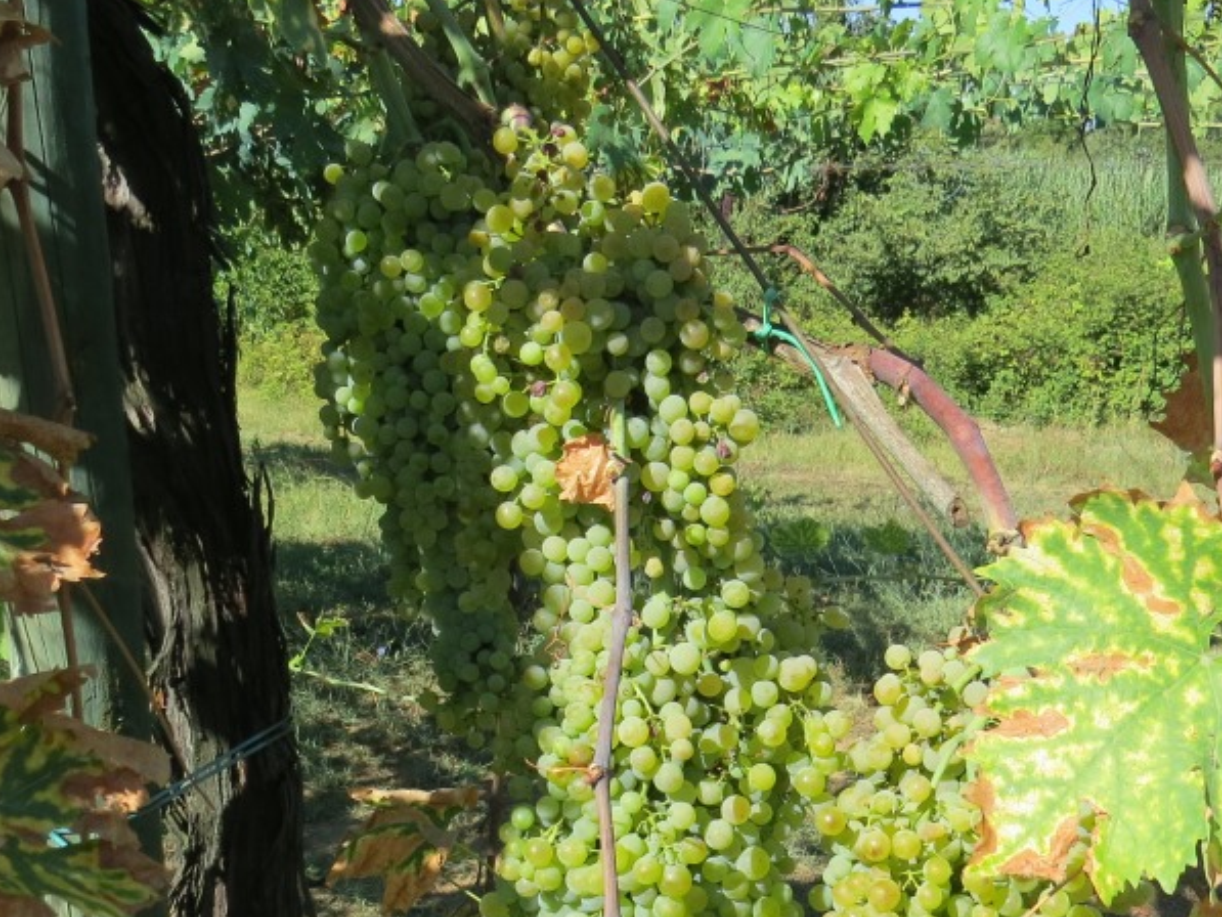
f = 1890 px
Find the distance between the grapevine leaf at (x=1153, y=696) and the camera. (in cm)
54.8 centimetres

